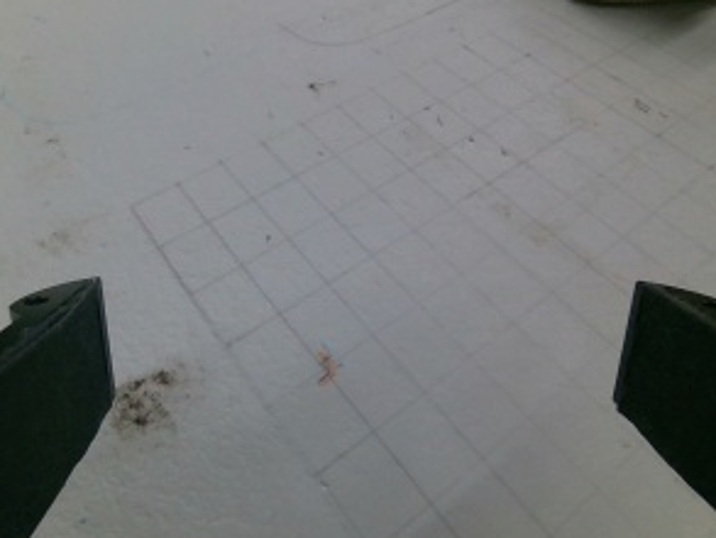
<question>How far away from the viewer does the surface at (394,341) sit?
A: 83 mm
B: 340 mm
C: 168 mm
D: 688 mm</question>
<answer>C</answer>
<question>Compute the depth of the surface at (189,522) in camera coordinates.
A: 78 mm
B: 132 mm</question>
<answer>B</answer>
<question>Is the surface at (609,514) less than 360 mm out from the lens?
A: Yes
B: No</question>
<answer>A</answer>
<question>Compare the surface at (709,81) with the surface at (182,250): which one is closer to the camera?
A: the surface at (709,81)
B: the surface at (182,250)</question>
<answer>B</answer>
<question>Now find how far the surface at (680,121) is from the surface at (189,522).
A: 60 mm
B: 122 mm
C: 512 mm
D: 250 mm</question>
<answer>D</answer>
